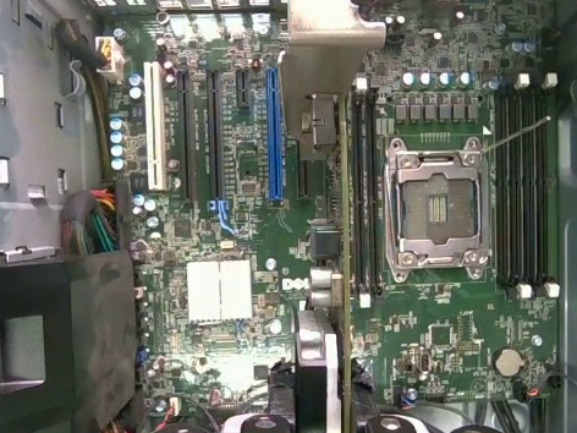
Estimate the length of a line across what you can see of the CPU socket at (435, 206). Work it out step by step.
Real size ~ 8.3 cm
Edges: (435, 151), (437, 267)
Size in pixels = sqrt((437 - 435)**2 + (267 - 151)**2) = 116 px
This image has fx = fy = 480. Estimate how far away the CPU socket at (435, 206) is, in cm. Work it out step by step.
Distance = focal length * real size / size in pixels = 480 * 8.3 / 116 = 34.3 cm
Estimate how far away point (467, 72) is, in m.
0.34
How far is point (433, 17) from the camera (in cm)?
34.1
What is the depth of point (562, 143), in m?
0.35
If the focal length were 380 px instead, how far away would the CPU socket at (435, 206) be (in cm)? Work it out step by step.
Distance = focal length * real size / size in pixels = 380 * 8.3 / 116 = 27.2 cm
